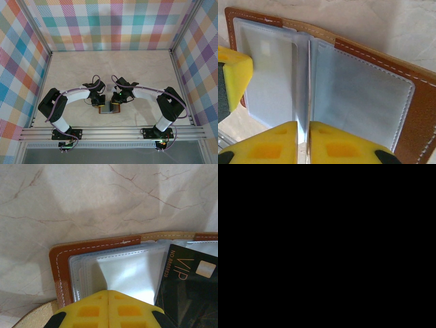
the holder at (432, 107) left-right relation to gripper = right
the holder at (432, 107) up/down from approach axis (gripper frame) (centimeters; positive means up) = +1.4
